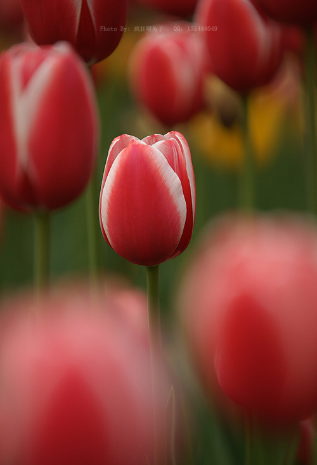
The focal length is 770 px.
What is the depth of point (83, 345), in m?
0.249
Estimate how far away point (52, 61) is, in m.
0.385
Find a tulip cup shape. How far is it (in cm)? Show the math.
Location: (148, 197)
Edges: (144, 265), (151, 135)
Apparent span = sqrt((151 - 144)^2 + (265 - 135)^2) = 130 px
True span: about 6.2 cm
Distance = focal length * true span / apparent span = 770 * 6.2 / 130 = 36.7 cm
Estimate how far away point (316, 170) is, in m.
0.516
